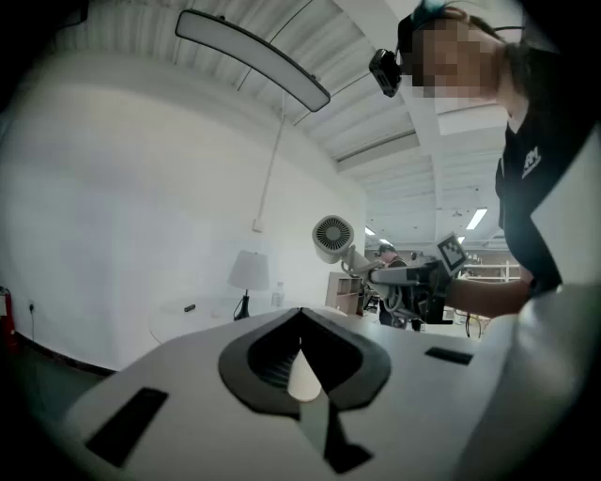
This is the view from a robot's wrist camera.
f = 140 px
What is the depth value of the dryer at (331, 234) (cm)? About 25 centimetres
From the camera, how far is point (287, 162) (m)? About 1.38 metres
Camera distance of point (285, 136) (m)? About 1.38 metres
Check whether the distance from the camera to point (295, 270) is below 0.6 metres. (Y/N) N
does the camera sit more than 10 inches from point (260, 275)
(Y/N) Y
